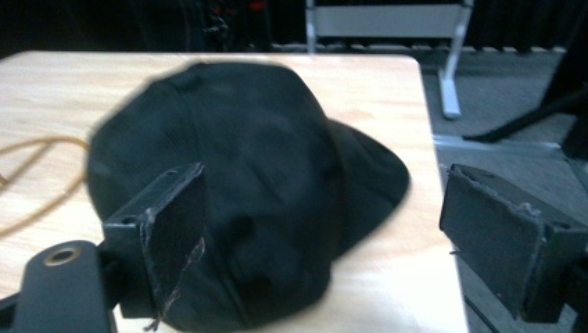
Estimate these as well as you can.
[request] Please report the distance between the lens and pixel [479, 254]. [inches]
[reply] Depth: 3.1 in.
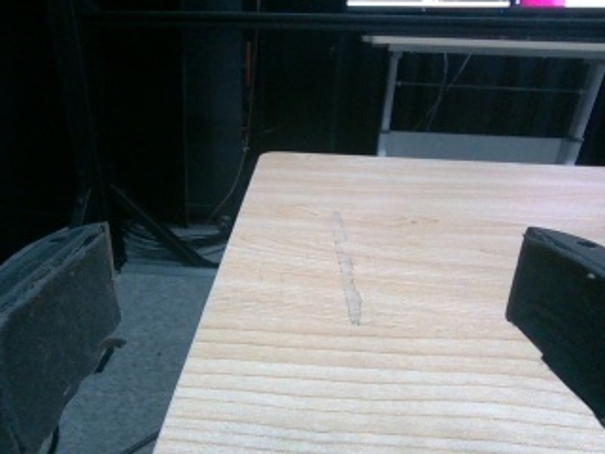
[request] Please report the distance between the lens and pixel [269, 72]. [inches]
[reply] Depth: 68.0 in.
